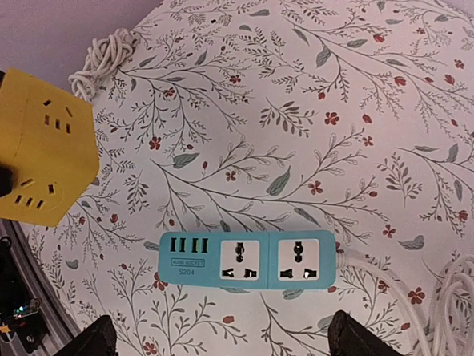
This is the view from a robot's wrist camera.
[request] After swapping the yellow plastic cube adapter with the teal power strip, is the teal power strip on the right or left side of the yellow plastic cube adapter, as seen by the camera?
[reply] left
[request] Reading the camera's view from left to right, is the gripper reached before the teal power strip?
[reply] yes
